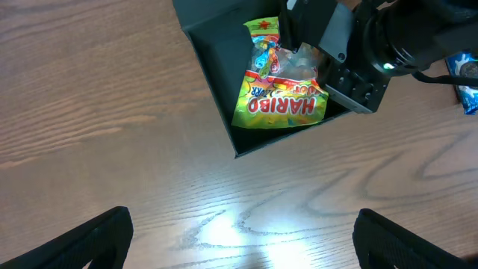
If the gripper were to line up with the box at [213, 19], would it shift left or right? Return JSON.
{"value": "left"}
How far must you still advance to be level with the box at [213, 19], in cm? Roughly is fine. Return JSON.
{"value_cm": 27}
